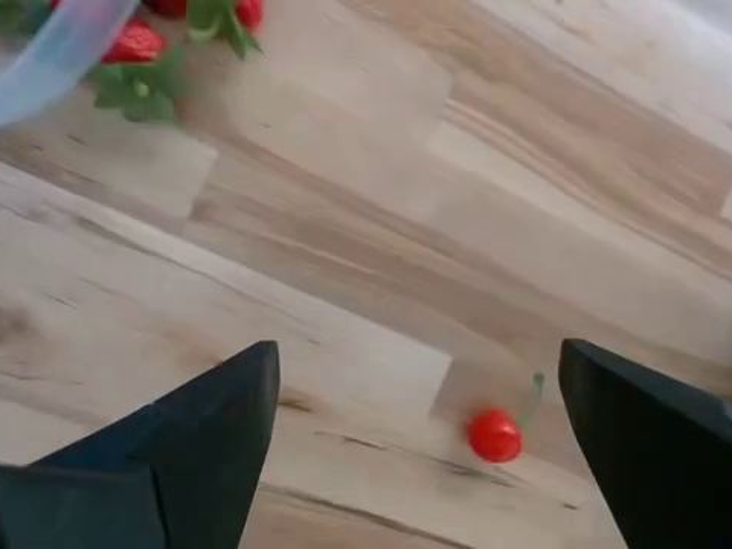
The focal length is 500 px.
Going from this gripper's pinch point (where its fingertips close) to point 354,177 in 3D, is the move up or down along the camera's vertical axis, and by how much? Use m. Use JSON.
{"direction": "up", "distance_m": 0.066}

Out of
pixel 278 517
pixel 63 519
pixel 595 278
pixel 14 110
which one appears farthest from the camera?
pixel 595 278

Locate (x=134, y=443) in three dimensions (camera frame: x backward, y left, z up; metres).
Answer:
(-0.064, 0.030, -0.022)

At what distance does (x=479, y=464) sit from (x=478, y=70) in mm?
199

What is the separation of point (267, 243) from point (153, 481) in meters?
0.18

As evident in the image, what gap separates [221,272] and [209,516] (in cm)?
16.8

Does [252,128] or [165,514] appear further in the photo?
[252,128]

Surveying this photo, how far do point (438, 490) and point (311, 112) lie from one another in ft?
0.64

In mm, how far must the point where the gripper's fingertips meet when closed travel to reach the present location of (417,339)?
138

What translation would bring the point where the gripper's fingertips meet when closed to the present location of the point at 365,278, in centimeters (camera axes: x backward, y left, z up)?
(-13.3, 1.4, 1.7)

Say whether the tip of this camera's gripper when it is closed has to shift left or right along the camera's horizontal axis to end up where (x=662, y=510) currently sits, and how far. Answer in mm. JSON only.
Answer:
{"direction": "right", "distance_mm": 31}

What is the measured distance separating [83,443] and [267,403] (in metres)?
0.04

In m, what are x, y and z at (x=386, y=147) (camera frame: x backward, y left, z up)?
(-0.241, -0.010, 0.062)

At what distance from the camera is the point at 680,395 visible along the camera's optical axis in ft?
0.25

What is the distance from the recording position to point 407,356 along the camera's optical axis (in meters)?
0.24

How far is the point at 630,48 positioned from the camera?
260mm

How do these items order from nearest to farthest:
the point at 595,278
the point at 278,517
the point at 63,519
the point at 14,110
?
the point at 63,519 < the point at 14,110 < the point at 278,517 < the point at 595,278

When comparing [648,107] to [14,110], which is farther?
[648,107]

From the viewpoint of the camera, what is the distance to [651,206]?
262mm

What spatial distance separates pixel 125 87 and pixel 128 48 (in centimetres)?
1.8

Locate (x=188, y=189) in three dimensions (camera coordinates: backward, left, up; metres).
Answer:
(-0.228, 0.081, 0.039)

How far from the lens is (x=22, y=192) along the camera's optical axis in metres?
0.22

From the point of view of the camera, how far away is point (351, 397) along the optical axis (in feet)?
0.79

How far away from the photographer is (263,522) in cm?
23.6

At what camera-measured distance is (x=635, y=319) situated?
0.26 m

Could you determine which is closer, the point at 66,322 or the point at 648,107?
the point at 66,322

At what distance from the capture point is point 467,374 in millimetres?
250
